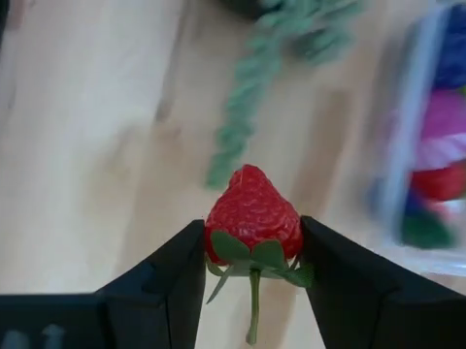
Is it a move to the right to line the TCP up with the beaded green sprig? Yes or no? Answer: yes
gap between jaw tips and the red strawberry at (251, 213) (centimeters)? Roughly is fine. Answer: 2
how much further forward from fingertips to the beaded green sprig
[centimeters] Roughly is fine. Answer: 10
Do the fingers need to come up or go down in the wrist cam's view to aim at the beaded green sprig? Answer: up
